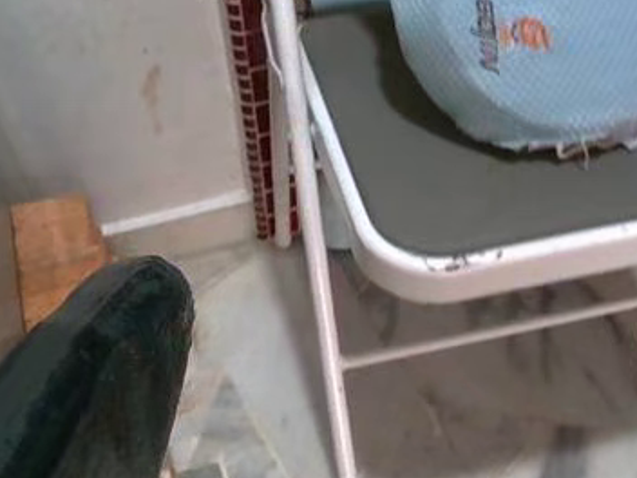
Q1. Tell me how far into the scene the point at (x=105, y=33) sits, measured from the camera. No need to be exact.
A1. approximately 33in

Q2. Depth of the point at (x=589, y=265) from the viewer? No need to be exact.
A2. approximately 22in

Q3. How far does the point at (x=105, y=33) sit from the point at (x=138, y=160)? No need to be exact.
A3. approximately 7in

